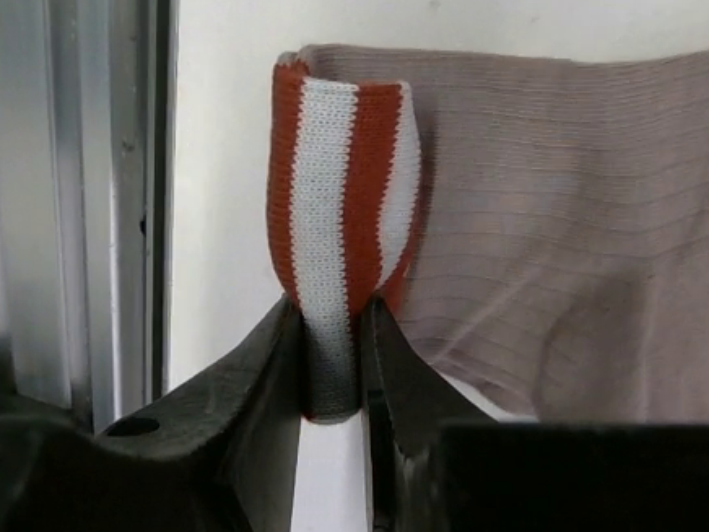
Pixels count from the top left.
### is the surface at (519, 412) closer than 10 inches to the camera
yes

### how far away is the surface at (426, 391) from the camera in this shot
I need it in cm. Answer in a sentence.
The distance between the lens and the surface at (426, 391) is 9.0 centimetres.

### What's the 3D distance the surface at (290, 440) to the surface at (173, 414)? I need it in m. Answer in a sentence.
Measured point to point, the surface at (290, 440) and the surface at (173, 414) are 0.055 metres apart.

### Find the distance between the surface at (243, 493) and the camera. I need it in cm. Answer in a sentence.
The camera sees the surface at (243, 493) at a depth of 8.1 centimetres.

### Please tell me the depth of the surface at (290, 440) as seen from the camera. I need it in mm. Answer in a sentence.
In camera coordinates, the surface at (290, 440) has a depth of 133 millimetres.

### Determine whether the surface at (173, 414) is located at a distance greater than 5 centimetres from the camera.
yes

